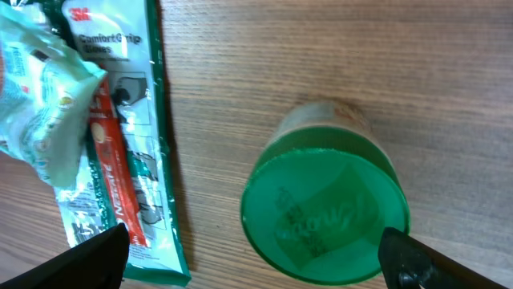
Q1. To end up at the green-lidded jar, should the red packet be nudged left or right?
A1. right

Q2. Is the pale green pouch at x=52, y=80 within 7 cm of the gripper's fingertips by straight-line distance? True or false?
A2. False

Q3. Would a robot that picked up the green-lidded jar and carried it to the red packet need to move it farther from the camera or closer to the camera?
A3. farther

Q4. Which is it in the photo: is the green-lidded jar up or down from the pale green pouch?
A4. down

